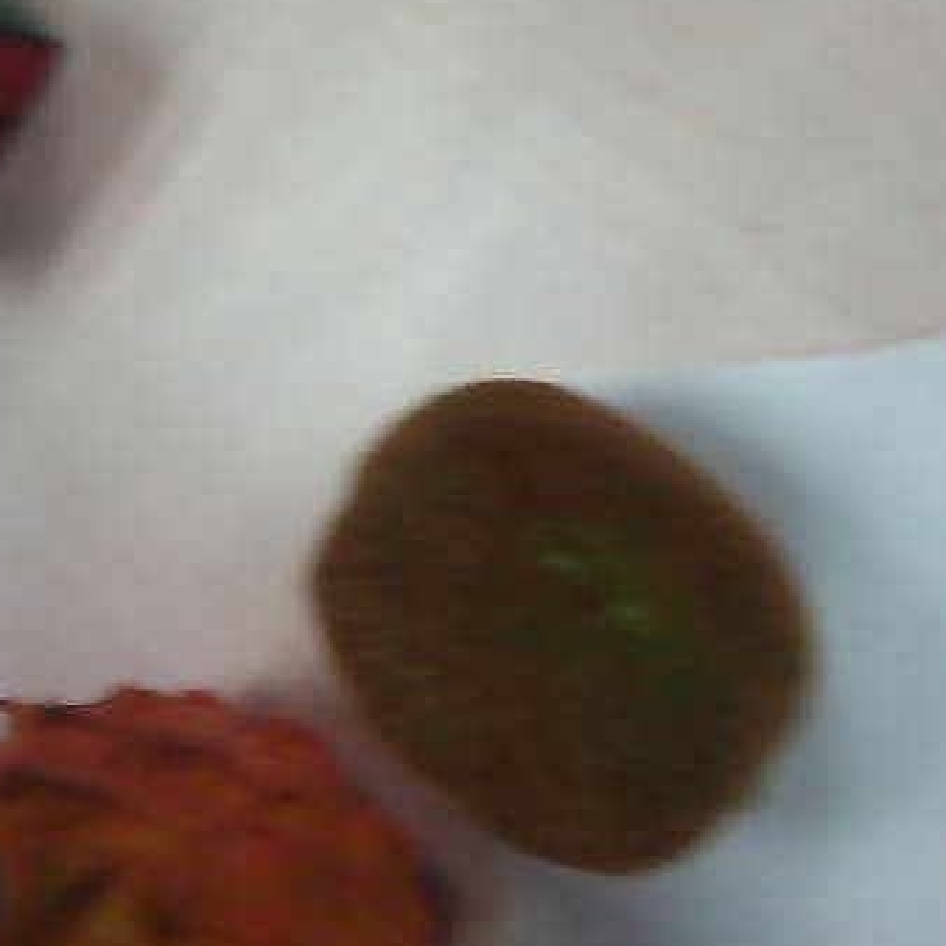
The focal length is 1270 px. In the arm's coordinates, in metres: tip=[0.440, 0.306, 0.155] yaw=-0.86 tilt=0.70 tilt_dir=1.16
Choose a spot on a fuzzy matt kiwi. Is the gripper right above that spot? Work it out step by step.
Fuzzy matt kiwi: pixel (566, 619)
Where the gripper would land: (718, 673)
Gap right in the picture ≈ -0.017 m
Gap up in the picture ≈ 0.006 m
Picture right, in the arm's axes = (cos(yaw), sin(yaw)) = (cos(-0.86), sin(-0.86)) = (0.652, -0.758)
Picture up, in the arm's axes = (-sin(yaw), cos(yaw)) = (0.758, 0.652)
Move = gap right * picture right + gap up * picture up = -0.017 * (0.652, -0.758) + 0.006 * (0.758, 0.652) = (-0.007, 0.017) m
New position = tip + move = (0.440, 0.306) + (-0.007, 0.017) = (0.433, 0.323) m
Distance to move = sqrt((-0.007)^2 + 0.017^2) = 0.018 m
Lined up (within 0.02 m)? 0.018 < 0.02, so yes
